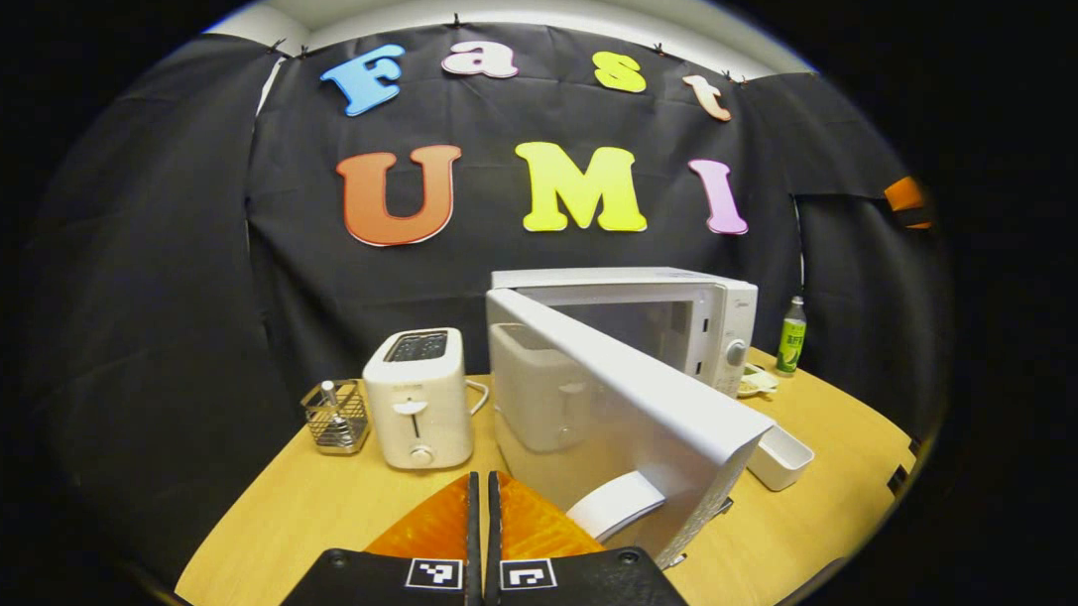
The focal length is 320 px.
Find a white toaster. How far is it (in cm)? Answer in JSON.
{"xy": [417, 397], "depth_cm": 33.9}
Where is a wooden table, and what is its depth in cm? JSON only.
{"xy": [307, 515], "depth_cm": 27.1}
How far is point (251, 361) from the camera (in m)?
0.60
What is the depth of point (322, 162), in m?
0.60
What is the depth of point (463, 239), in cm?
71.5
